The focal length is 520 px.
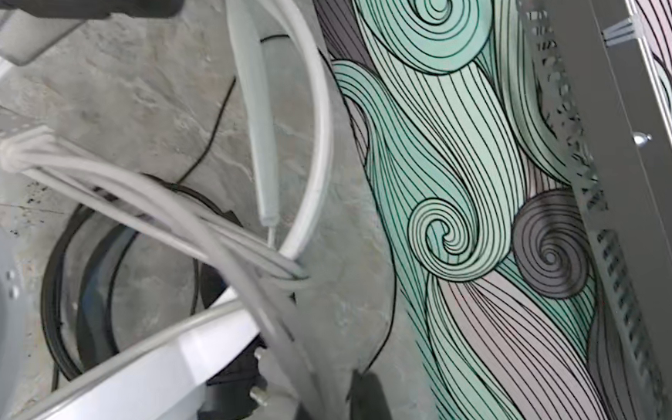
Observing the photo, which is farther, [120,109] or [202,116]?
[202,116]

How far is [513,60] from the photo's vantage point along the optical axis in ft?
2.029

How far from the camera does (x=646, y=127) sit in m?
0.511

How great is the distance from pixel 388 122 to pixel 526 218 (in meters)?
0.224

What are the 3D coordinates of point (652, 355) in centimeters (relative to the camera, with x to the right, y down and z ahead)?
(27.0, 11.1, 47.2)

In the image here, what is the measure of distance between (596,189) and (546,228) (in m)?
0.212

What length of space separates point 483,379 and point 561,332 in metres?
0.142

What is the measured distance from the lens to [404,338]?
2.591 feet

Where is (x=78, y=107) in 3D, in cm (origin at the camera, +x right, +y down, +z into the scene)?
(-24.3, -9.2, 48.7)

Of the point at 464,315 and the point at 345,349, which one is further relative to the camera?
the point at 464,315

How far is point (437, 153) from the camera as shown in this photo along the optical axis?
0.720 m

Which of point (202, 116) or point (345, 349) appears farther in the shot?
point (345, 349)

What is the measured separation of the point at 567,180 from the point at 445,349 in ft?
1.014

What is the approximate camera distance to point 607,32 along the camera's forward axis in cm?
50.3

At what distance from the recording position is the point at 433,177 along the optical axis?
2.413 feet

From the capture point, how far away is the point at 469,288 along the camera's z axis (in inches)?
29.63

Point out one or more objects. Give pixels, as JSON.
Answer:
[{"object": "thin pale cable", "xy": [175, 206]}]

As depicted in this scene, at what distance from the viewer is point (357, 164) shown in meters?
0.765
